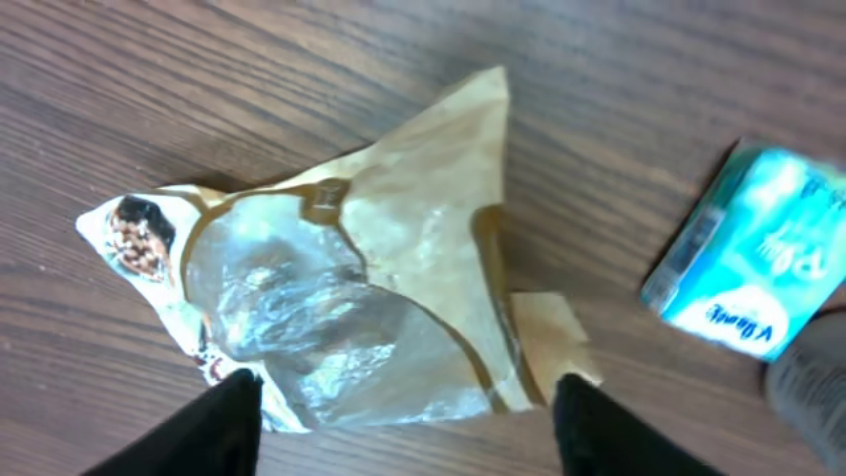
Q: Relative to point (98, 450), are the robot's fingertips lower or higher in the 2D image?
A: Higher
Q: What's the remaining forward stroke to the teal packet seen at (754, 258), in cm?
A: 6.6 cm
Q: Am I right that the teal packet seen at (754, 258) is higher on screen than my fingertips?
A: Yes
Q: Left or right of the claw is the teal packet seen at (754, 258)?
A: Right
